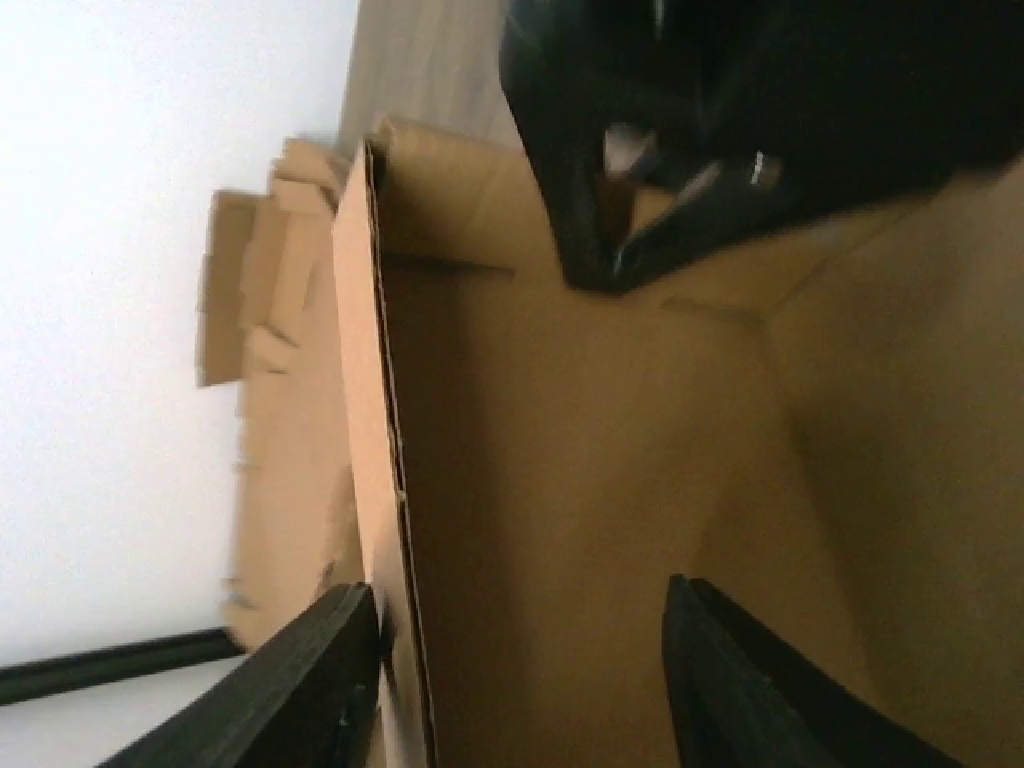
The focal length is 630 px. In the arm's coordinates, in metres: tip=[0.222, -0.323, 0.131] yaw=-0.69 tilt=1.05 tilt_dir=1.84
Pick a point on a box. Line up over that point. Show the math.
Box: pixel (788, 424)
Spot straight below the gripper: (885, 541)
Gap right in the picture ≈ -0.022 m
Gap up in the picture ≈ 0.031 m
Picture right, in the arm's axes = (cos(yaw), sin(yaw)) = (cos(-0.69), sin(-0.69)) = (0.771, -0.637)
Picture up, in the arm's axes = (-sin(yaw), cos(yaw)) = (0.637, 0.771)
Move = gap right * picture right + gap up * picture up = -0.022 * (0.771, -0.637) + 0.031 * (0.637, 0.771) = (0.003, 0.038) m
Target = tip + move = (0.222, -0.323) + (0.003, 0.038) = (0.225, -0.285) m
Distance to move = sqrt(0.003^2 + 0.038^2) = 0.038 m
Lined up before the move (within 0.02 m)? 0.038 >= 0.02, so no
